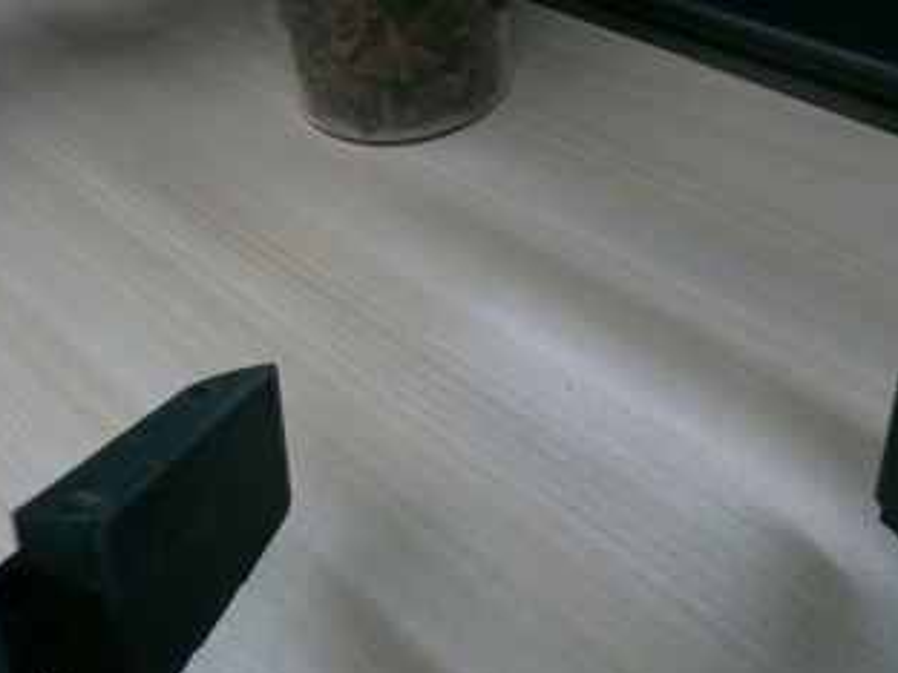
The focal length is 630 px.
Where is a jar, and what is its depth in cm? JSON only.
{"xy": [398, 58], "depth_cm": 15.4}
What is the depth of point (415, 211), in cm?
15.4
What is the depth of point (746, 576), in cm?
10.3
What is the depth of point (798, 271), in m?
0.14
